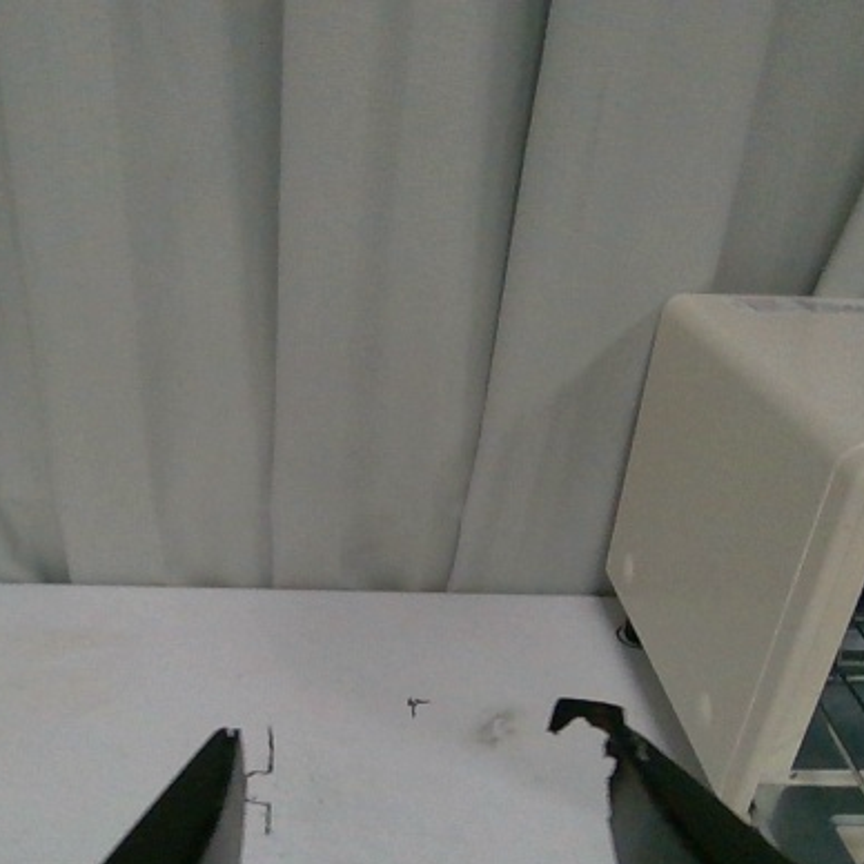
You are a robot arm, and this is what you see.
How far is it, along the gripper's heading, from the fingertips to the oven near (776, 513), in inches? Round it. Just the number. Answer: 9
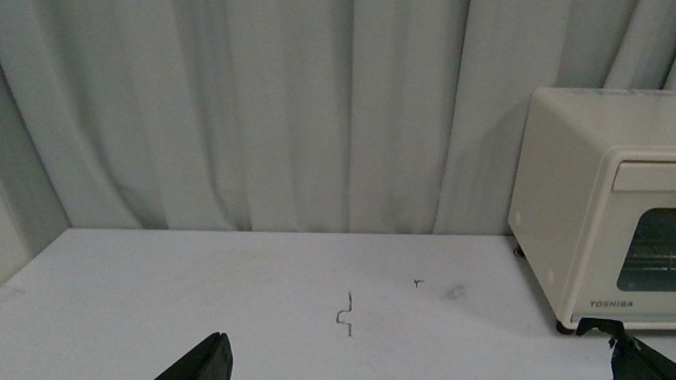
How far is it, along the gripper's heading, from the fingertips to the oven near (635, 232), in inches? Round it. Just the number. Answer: 11
